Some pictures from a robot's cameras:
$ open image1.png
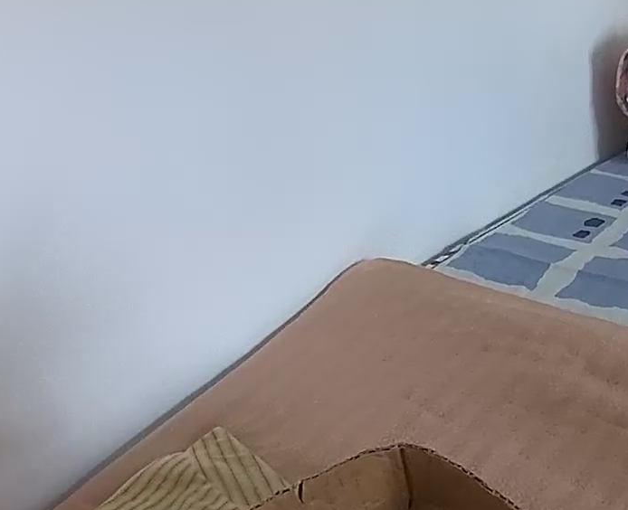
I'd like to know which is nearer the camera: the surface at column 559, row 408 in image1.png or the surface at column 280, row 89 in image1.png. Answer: the surface at column 559, row 408 in image1.png
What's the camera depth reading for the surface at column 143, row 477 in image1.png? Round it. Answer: about 14 inches
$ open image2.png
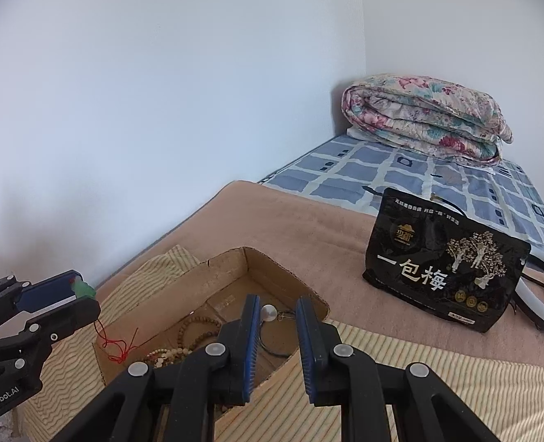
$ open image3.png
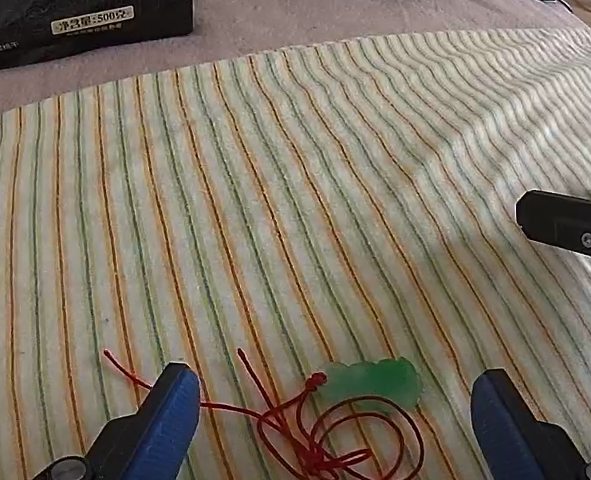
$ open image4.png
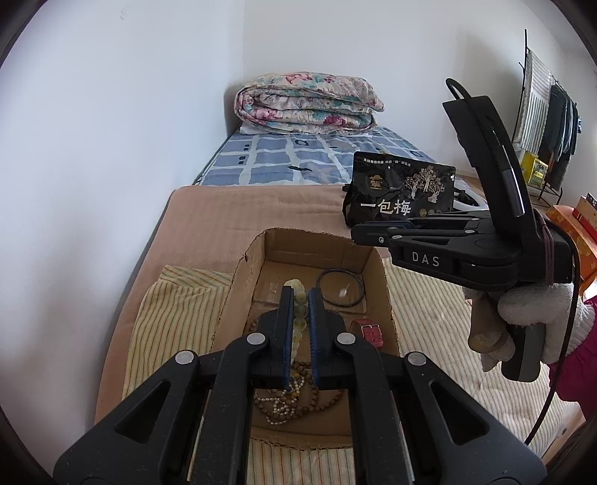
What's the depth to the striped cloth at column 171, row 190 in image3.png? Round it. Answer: about 7 inches
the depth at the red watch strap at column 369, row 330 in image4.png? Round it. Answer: about 8 inches
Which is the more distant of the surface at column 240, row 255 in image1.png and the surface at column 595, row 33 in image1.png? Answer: the surface at column 595, row 33 in image1.png
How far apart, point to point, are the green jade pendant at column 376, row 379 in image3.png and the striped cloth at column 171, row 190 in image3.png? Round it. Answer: about 4 inches
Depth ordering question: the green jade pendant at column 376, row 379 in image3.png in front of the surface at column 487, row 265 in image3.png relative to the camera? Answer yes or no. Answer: yes
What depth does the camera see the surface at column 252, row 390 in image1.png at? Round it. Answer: about 17 inches
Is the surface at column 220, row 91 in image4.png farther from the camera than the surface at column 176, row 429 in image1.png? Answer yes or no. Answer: yes
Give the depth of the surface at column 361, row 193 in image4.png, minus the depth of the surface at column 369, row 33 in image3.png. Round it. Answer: 5 inches
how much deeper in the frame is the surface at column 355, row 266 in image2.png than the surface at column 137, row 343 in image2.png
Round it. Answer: about 5 inches
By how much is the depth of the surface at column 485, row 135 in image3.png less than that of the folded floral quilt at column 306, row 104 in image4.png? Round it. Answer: 30 inches
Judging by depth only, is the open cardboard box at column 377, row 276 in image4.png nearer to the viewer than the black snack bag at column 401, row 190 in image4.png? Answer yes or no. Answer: yes
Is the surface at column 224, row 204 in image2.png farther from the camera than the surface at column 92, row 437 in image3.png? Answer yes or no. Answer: yes
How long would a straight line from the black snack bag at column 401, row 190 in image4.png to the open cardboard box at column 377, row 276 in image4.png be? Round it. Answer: about 9 inches
